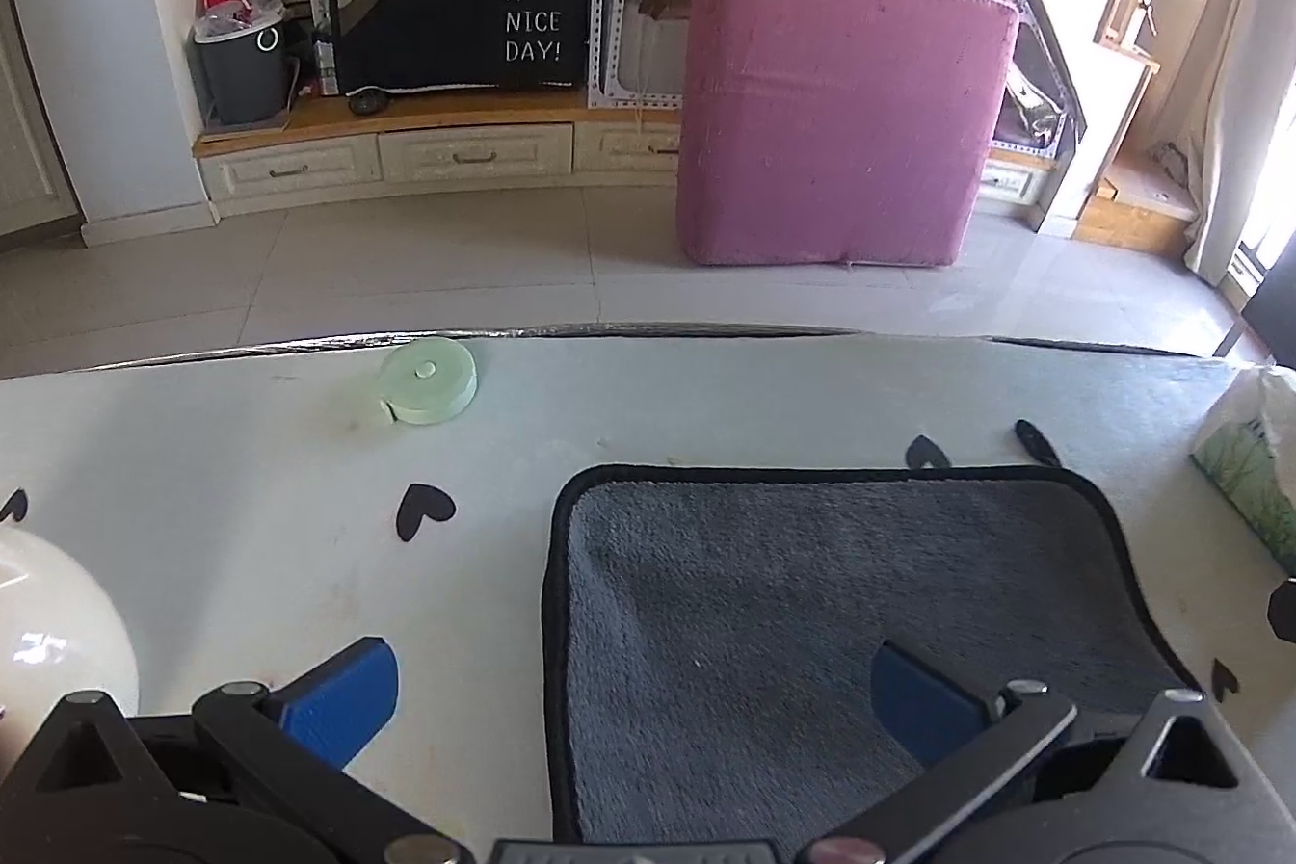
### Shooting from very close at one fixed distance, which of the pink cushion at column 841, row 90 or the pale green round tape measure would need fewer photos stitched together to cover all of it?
the pale green round tape measure

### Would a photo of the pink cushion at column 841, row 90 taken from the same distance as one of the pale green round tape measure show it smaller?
no

